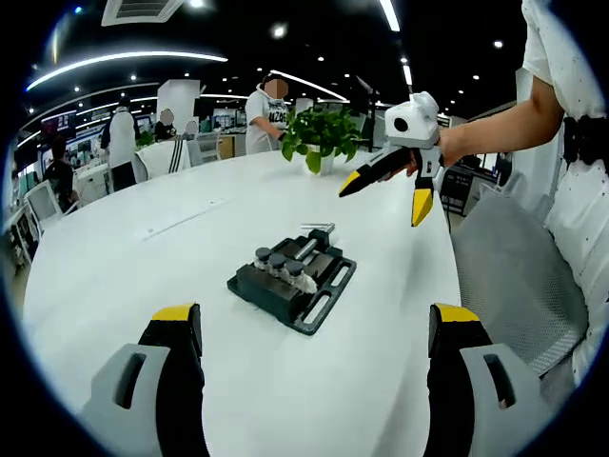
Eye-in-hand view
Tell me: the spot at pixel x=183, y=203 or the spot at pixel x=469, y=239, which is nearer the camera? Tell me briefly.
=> The spot at pixel x=469, y=239 is closer.
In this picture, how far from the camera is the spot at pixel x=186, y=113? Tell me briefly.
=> About 150.3 inches from the camera.
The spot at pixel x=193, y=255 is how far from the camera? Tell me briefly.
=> Its depth is about 12.6 inches.
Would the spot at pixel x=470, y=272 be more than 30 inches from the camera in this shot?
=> No.
